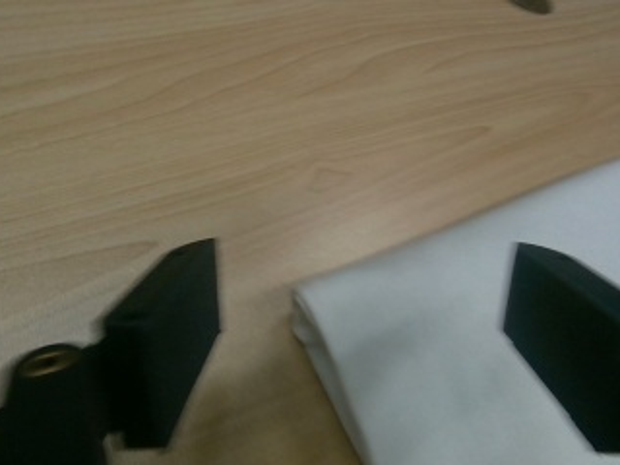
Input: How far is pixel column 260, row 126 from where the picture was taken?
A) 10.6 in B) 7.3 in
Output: B)
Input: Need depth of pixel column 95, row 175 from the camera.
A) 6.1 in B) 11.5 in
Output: A)
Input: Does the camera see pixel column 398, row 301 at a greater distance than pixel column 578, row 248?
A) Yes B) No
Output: B)
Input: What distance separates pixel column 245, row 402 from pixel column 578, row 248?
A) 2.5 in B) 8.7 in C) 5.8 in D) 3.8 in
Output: C)
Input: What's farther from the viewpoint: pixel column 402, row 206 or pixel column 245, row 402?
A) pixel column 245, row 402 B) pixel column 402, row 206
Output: B)
